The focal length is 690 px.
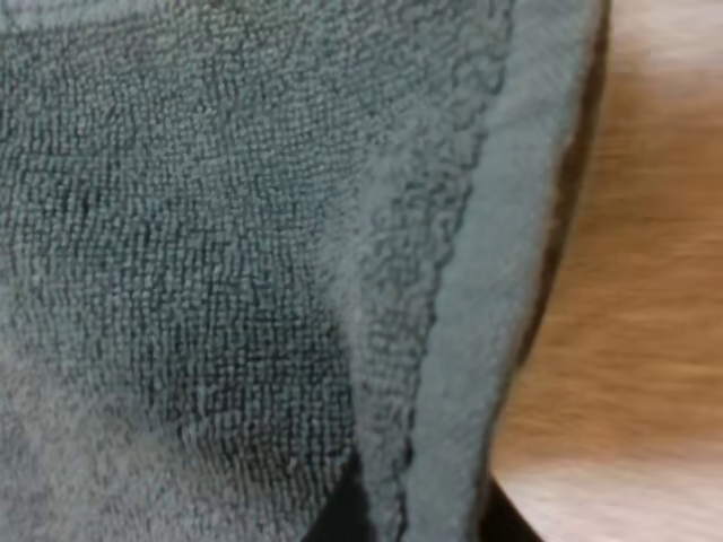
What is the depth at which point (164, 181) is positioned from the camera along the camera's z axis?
14.3cm

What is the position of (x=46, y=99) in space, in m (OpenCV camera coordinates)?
(-0.069, -0.039, 0.149)

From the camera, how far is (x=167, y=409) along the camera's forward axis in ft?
0.49

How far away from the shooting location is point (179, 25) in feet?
0.45

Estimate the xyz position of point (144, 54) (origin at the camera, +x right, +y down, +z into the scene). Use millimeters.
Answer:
(-46, -47, 142)

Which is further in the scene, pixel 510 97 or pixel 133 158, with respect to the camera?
pixel 133 158

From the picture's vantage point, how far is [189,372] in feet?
0.48

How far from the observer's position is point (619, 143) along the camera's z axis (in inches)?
5.47

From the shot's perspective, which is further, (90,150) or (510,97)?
(90,150)

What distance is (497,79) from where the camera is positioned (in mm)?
119

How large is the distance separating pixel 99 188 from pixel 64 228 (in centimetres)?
1.2

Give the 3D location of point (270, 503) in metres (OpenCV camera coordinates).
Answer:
(-0.021, 0.048, 0.149)

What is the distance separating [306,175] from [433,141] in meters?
0.03

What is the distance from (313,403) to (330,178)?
46mm

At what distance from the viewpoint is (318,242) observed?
137 mm

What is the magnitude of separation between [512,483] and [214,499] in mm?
65

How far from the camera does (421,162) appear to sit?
4.84 inches

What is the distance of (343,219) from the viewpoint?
13.3 cm

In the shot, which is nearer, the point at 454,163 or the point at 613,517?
the point at 454,163

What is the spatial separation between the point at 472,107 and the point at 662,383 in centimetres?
7.6

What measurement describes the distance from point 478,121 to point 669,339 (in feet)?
0.22
